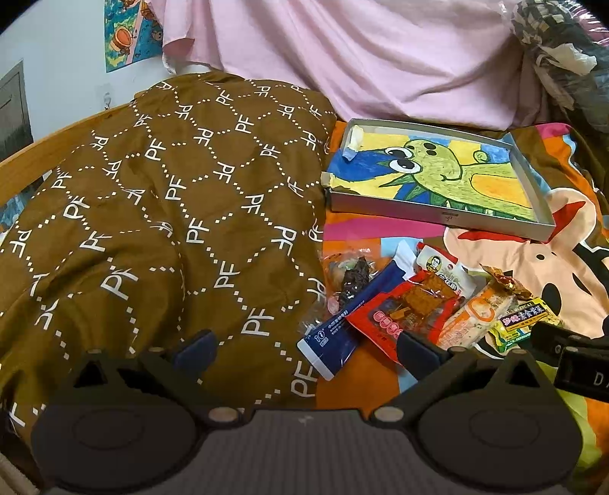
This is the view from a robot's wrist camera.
- The spot at pixel (370, 343) is how far from the camera? Give it in inches. A rough figure will do.
= 10
- The spot at pixel (300, 120) — depth? Give it in inches. A rough figure will do.
= 16
- What's the straight distance from the spot at pixel (222, 134) over to the spot at pixel (290, 331)? Give it in inches. A rough figure will do.
= 12
- Work out how far the spot at pixel (290, 331) is from the camera's viewpoint. Give it in inches. A rough figure will do.
= 10
